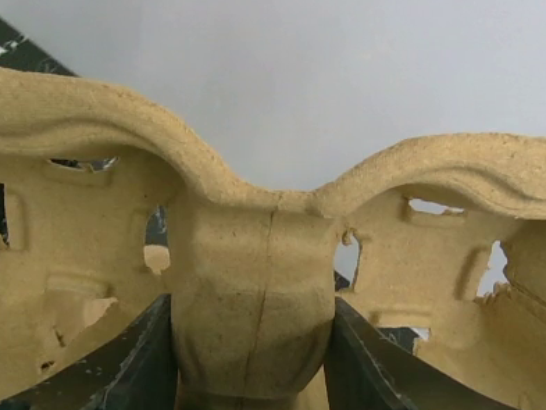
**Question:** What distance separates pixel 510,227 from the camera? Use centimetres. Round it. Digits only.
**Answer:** 16

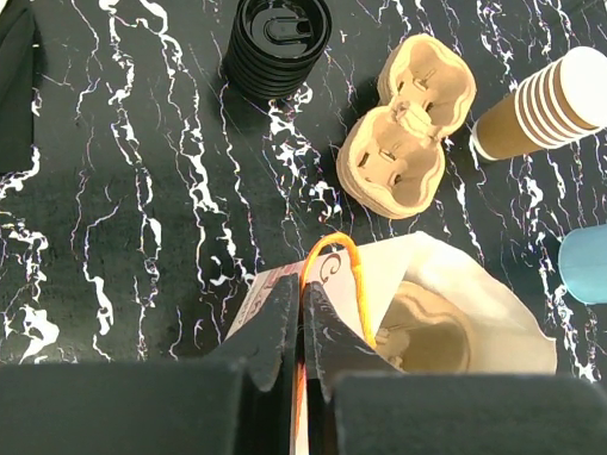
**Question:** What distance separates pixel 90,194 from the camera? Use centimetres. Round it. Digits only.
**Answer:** 44

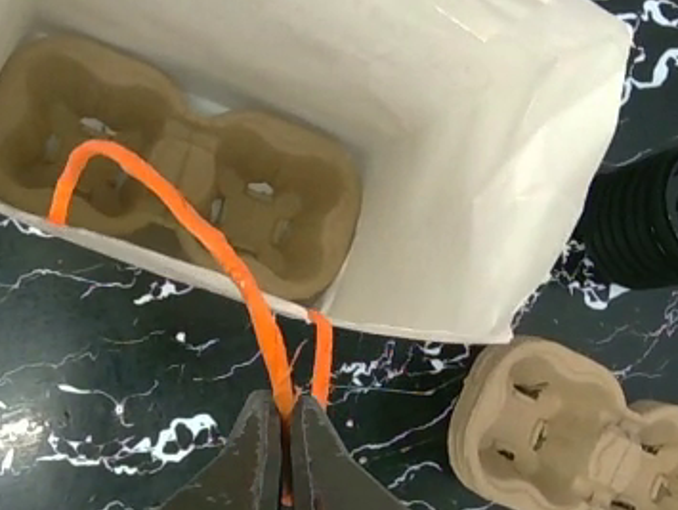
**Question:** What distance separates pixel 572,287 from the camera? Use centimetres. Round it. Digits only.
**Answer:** 56

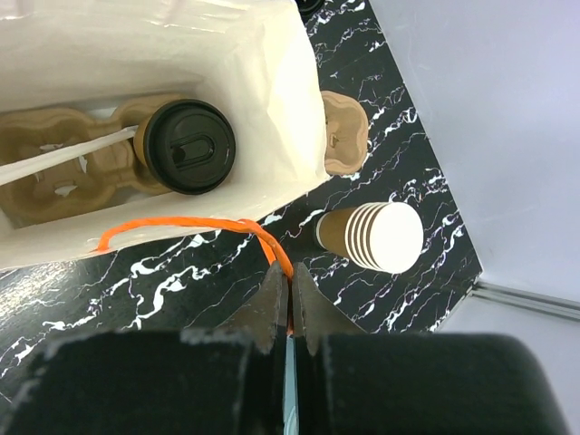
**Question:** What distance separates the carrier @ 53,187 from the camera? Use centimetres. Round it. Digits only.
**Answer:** 35

